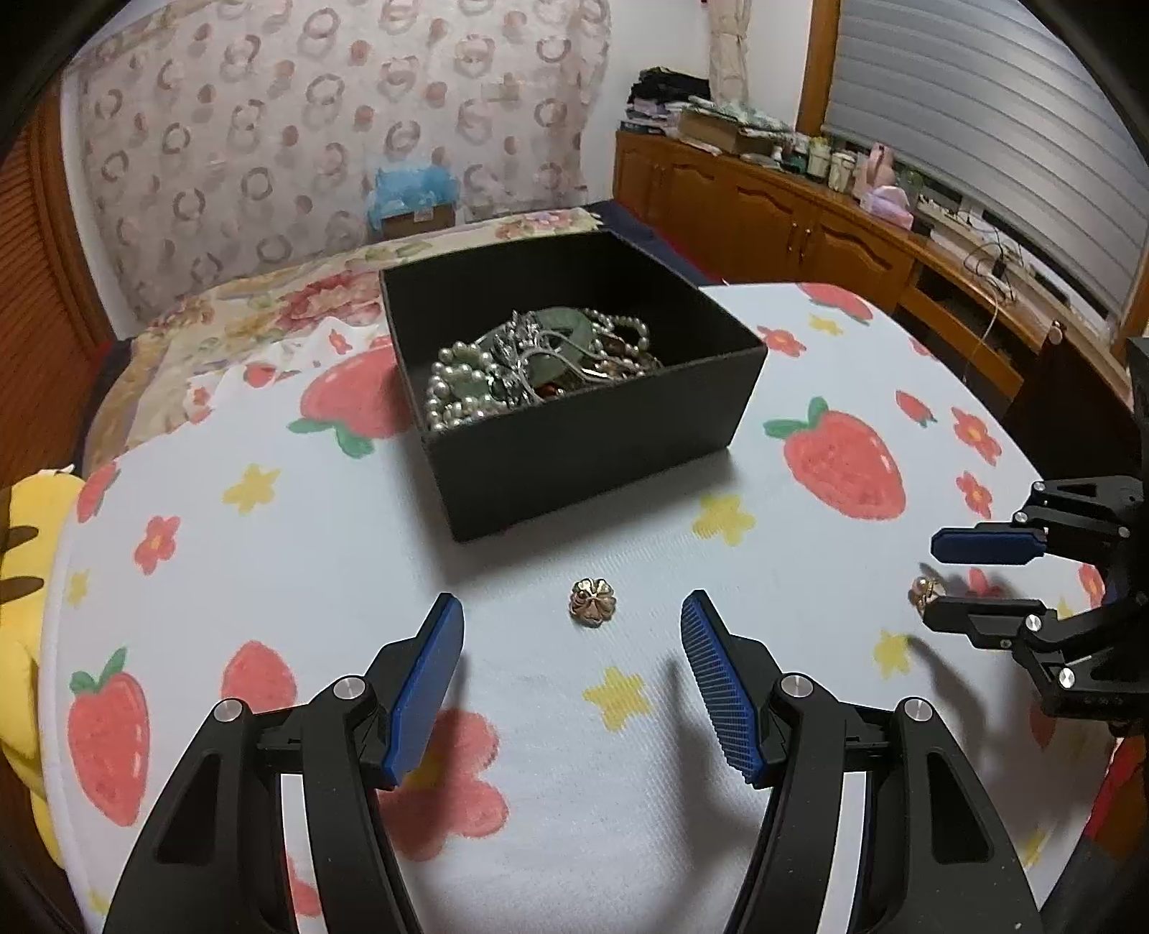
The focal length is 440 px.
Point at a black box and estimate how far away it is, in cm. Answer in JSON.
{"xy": [508, 468], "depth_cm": 13.6}
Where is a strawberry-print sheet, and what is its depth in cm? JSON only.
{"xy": [249, 556], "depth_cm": 14.6}
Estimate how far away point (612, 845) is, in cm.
9.7
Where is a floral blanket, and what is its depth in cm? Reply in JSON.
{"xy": [217, 329], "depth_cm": 74.6}
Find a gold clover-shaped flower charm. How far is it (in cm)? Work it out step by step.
Pixel: (592, 598)
Edges: (569, 602), (615, 602)
Apparent size = 615 - 569 = 46 px
Actual size ~ 1.5 cm
Distance from the camera = focal length * actual size / apparent size = 440 * 1.5 / 46 = 14.3 cm
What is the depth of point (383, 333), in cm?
66.4
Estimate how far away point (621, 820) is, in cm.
10.2
